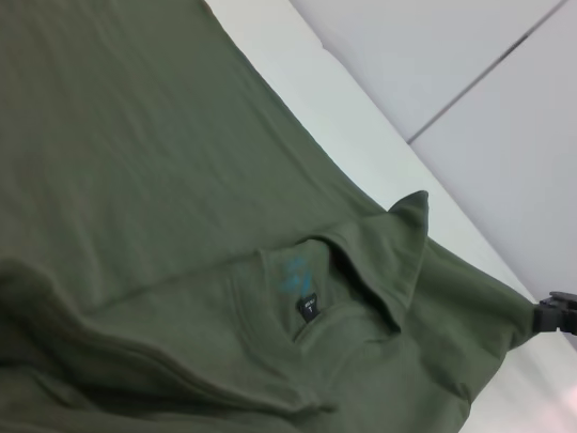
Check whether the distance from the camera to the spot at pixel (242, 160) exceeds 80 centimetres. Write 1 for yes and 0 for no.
0
